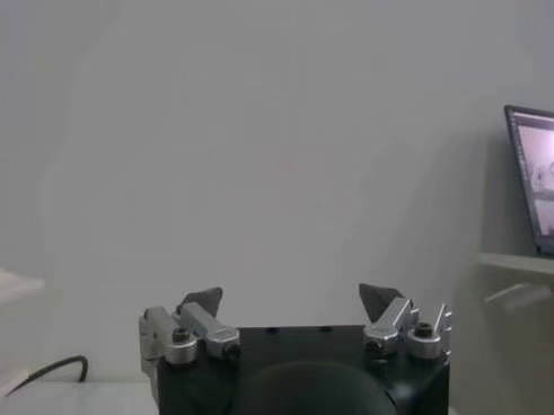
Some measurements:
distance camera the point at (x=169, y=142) Approx. 20.8 inches.
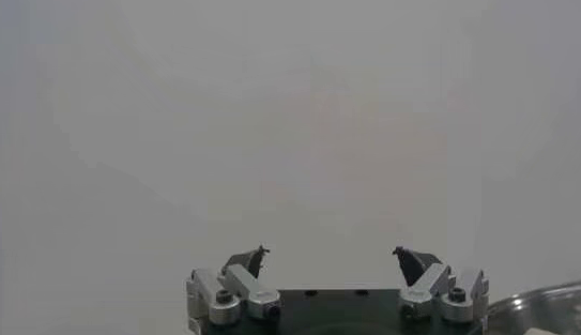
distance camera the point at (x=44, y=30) Approx. 24.8 inches.
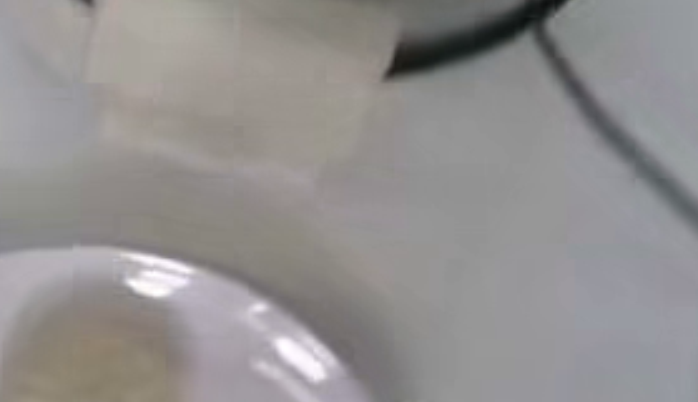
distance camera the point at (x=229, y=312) Approx. 15.1 inches.
